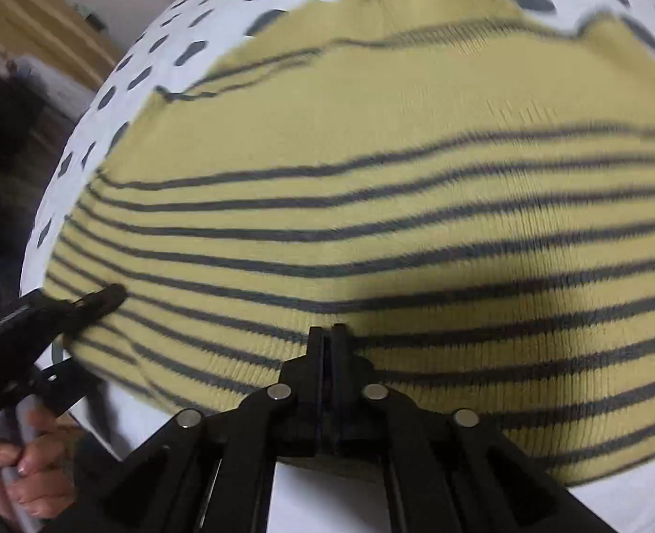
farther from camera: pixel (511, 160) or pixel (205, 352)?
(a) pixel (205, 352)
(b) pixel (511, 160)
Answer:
(a)
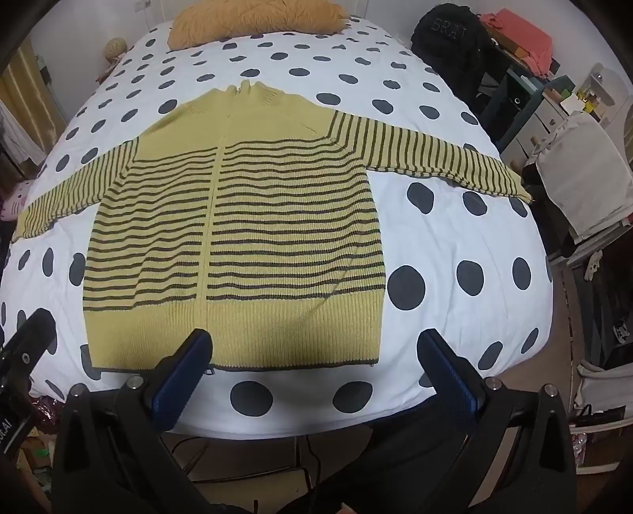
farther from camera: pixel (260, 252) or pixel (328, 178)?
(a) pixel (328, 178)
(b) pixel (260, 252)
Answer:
(a)
